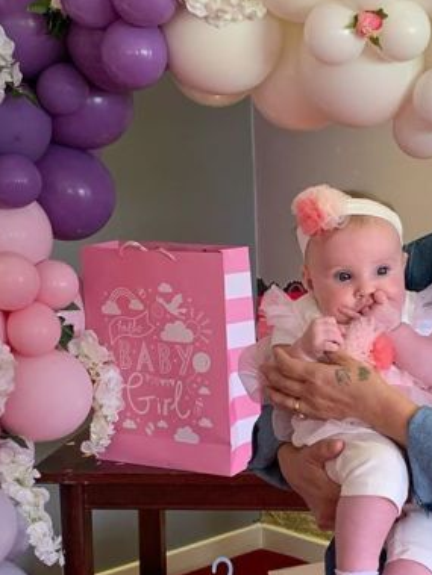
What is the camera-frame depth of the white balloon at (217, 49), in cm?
199.8
